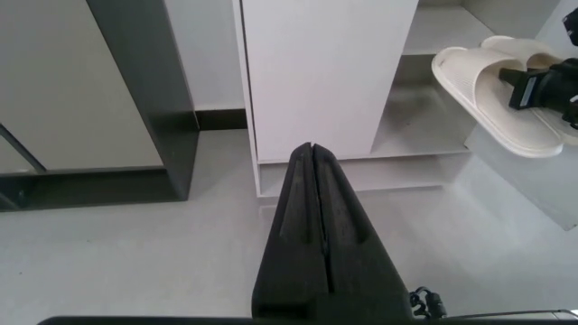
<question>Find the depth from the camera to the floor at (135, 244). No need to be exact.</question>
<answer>Close to 0.63m.</answer>
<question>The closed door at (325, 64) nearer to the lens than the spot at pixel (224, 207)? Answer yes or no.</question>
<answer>Yes</answer>
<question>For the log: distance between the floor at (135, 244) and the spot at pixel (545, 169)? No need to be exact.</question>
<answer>roughly 0.79m</answer>
